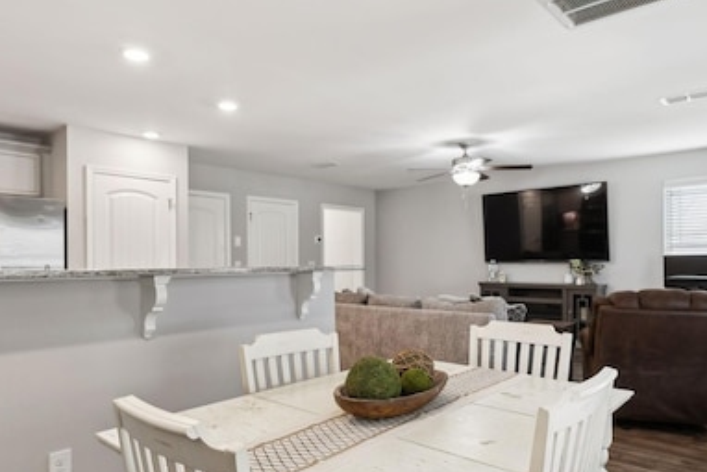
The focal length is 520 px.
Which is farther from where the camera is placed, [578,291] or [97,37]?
[578,291]

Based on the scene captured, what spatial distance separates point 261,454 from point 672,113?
432 centimetres

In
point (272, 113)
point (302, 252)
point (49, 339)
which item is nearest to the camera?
point (49, 339)

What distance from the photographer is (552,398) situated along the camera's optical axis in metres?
1.79

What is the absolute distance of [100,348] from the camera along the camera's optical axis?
235cm

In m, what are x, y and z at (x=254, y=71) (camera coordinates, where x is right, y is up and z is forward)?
(-0.61, 1.01, 3.34)

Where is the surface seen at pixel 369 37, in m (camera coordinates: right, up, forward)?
(0.09, 1.04, 2.85)

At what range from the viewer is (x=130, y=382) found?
2427 millimetres

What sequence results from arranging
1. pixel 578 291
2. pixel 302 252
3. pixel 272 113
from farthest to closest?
pixel 302 252
pixel 578 291
pixel 272 113

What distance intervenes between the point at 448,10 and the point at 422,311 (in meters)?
2.68

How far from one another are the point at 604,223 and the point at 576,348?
154 centimetres

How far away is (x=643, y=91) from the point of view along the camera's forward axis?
366cm

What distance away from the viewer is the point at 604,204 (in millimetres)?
6238

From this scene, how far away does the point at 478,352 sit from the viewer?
8.01 ft

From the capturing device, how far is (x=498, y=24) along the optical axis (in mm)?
2673

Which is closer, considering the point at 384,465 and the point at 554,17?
the point at 384,465

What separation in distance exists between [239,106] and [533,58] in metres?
2.15

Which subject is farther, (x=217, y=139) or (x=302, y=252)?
(x=302, y=252)

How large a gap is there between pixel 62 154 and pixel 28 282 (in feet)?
9.42

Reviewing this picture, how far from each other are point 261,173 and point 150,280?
4.66 meters

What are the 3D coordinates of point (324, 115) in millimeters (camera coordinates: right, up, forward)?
(-225, 964, 4345)

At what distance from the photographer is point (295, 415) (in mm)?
1671

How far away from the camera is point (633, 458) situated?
308cm
